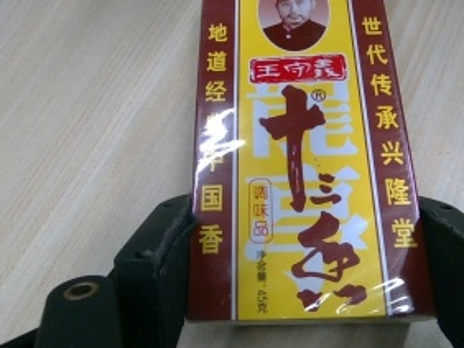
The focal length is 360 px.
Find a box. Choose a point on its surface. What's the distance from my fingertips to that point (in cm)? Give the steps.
Where the fingertips would meet: at (302, 222), depth ≈ 11.4 cm
Box: at (308, 254), depth ≈ 7.6 cm
Ahead = object depth - fingertip depth = 7.6 - 11.4 = -3.8 cm
Right of the fingertips ≈ -0.2 cm
Down from the fingertips ≈ 0.5 cm
Distance = √(ahead² + right² + down²) = √((-3.8)² + (-0.2)² + 0.5²) = 3.8 cm
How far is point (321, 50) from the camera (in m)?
0.095
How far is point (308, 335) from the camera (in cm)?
10.5
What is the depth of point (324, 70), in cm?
9.3
